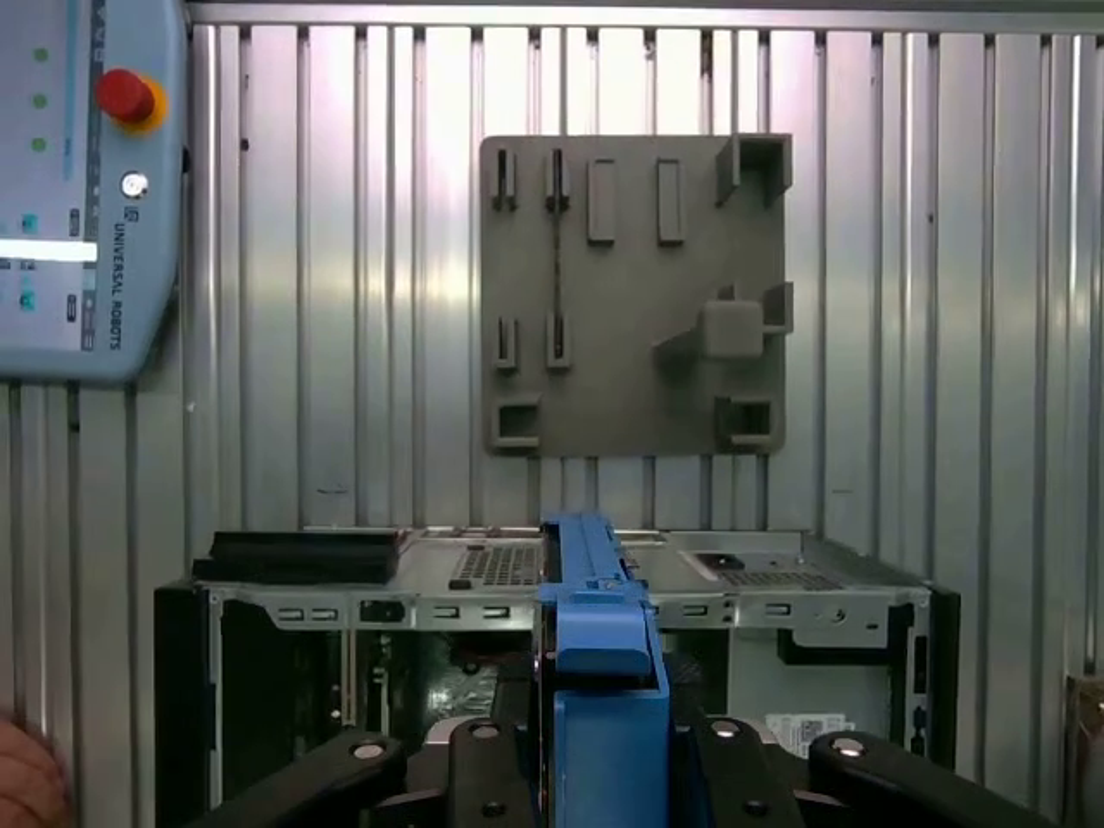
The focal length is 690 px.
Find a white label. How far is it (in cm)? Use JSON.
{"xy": [796, 732], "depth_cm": 32.0}
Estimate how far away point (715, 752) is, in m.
0.11
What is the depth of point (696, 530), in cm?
47.5
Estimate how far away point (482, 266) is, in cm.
46.7
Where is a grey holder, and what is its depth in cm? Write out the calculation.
Pixel: (639, 297)
Edges: (635, 136), (638, 453)
Span in pixels = sqrt((638 - 635)^2 + (453 - 136)^2) = 317 px
True span: about 21.6 cm
Depth = focal length * true span / span in pixels = 690 * 21.6 / 317 = 47.0 cm
